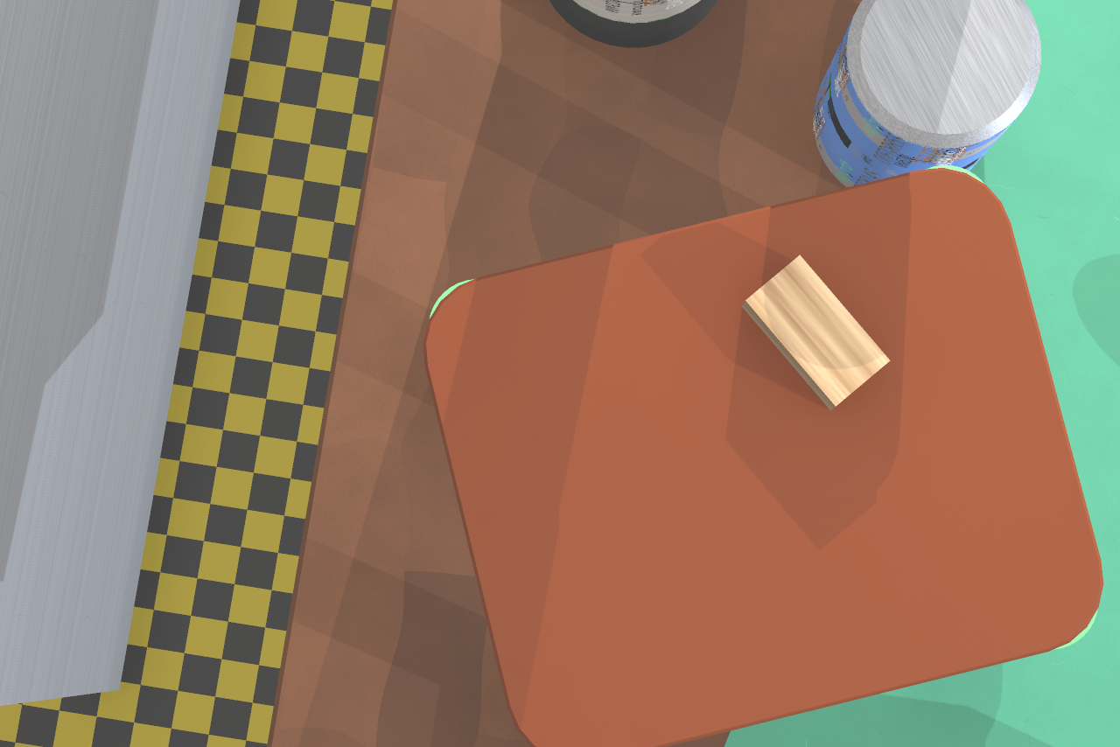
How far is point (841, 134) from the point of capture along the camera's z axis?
90.2cm

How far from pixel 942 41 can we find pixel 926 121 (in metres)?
0.028

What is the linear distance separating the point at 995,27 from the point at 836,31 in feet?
0.434

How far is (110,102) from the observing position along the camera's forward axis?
1403mm

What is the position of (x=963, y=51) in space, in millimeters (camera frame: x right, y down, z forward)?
(136, -109, 842)

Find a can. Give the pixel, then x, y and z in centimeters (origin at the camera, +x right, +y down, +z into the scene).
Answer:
(924, 85), at (12.3, -9.7, 84.1)

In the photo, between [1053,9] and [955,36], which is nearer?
[955,36]

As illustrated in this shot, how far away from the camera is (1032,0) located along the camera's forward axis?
3.179 ft

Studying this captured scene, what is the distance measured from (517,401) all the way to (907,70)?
0.196m

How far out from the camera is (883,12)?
0.844 m

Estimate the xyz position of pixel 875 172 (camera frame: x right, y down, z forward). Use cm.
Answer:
(11.5, -7.3, 90.9)

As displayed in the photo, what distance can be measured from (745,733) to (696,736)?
0.209 m

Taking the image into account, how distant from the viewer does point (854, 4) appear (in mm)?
970

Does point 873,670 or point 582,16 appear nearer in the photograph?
point 873,670

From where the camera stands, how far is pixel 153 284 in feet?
5.319

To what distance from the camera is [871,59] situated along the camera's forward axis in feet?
2.763

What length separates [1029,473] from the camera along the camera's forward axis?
0.743 metres

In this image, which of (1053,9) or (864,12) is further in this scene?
(1053,9)
